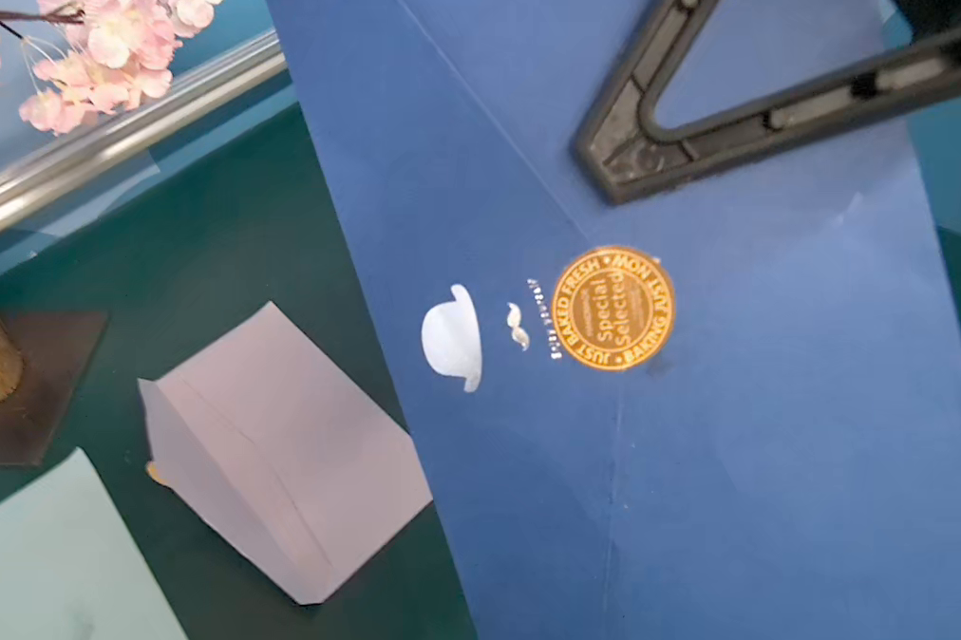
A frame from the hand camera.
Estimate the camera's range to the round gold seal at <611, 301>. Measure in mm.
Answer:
Looks like 133 mm.
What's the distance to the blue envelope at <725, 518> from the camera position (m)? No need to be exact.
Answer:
I'd say 0.13 m.
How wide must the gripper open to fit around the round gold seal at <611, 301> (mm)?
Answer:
Roughly 24 mm.
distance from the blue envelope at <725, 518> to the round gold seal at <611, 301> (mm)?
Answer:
Around 48 mm, point to point.
